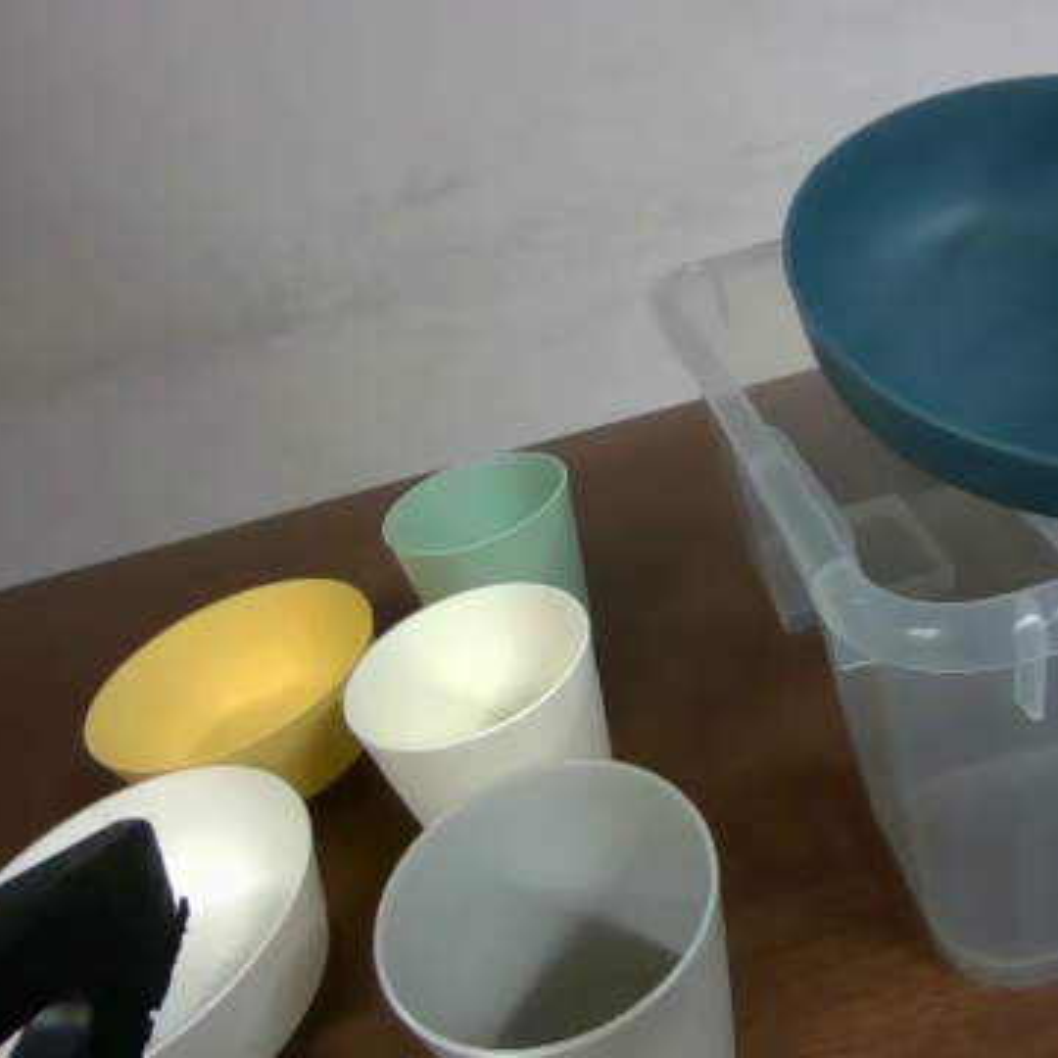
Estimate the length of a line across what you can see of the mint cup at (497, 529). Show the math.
Physical span ≈ 7.7 cm
Edges: (383, 529), (574, 529)
Apparent span = 574 - 383 = 191 px
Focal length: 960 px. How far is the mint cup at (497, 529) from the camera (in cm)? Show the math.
Depth = focal length · physical span / apparent span = 960 · 7.7 / 191 = 38.7 cm
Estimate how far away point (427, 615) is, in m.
0.31
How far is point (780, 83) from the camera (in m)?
0.54
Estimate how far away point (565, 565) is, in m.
0.36
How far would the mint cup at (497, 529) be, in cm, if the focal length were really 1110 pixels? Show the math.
Depth = focal length · physical span / apparent span = 1110 · 7.7 / 191 = 44.7 cm
